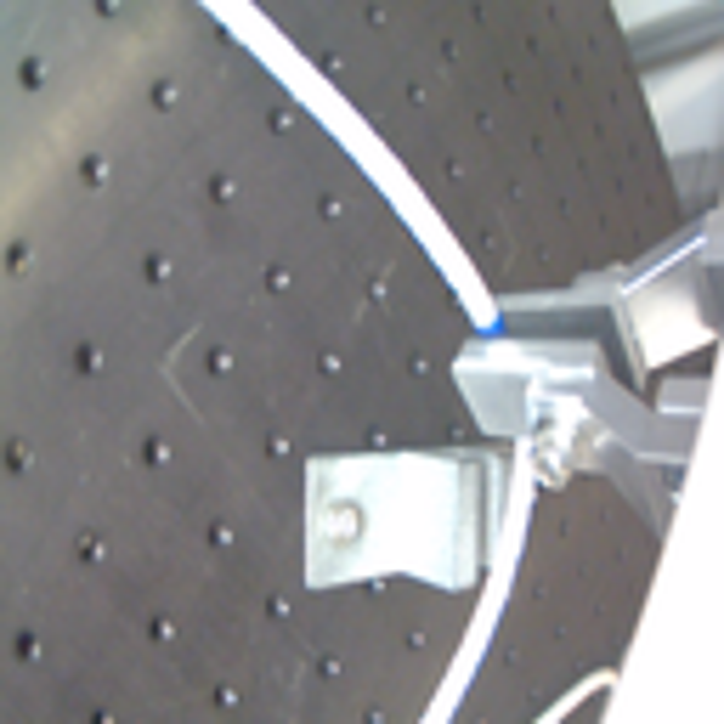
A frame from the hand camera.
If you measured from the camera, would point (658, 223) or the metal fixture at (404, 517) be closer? The metal fixture at (404, 517)
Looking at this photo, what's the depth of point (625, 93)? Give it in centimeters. Approx. 29.2 cm
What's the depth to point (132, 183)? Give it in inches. Approx. 5.6 in
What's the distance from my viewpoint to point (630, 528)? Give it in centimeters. Approx. 28.8 cm
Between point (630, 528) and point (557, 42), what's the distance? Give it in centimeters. Approx. 18.9 cm
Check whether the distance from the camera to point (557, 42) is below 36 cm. Yes
